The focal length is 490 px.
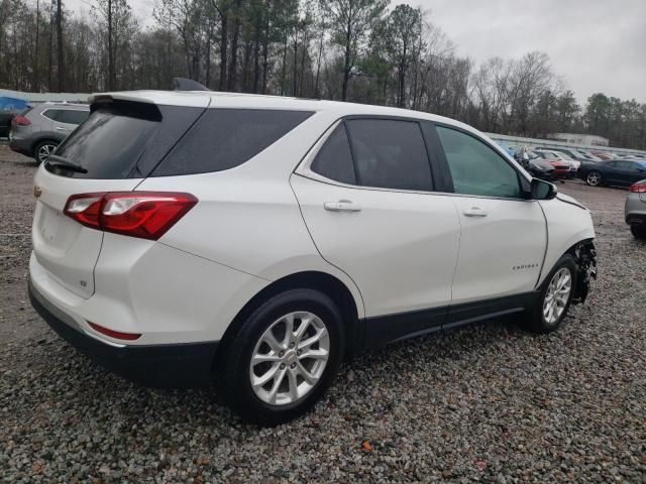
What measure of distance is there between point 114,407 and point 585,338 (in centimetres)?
376

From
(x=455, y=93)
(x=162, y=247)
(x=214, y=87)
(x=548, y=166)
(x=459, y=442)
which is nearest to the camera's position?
(x=162, y=247)

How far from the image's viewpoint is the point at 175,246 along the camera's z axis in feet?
6.82

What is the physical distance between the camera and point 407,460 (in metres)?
2.44

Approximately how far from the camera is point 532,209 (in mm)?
3742

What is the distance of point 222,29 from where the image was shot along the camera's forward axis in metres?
35.9

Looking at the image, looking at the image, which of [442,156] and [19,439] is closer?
[19,439]

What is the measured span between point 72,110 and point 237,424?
43.6 feet

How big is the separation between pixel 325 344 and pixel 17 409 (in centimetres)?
167

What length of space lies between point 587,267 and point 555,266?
0.81m

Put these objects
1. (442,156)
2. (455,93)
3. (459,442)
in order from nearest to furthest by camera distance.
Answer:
1. (459,442)
2. (442,156)
3. (455,93)

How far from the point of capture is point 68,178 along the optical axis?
7.66 feet

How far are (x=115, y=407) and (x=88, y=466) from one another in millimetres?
455

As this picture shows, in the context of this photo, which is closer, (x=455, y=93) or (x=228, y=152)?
(x=228, y=152)

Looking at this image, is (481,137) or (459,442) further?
(481,137)

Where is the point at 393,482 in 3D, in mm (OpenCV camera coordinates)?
(330, 1133, 2285)

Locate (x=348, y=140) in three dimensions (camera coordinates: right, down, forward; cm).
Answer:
(15, -58, 276)

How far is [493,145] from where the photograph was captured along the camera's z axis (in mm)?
3629

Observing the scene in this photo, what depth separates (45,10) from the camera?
1586 inches

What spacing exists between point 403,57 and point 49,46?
34589 mm

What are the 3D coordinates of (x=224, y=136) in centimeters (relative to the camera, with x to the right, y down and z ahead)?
(-48, -51, 235)

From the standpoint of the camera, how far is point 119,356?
2.08 meters

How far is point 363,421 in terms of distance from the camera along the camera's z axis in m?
2.73
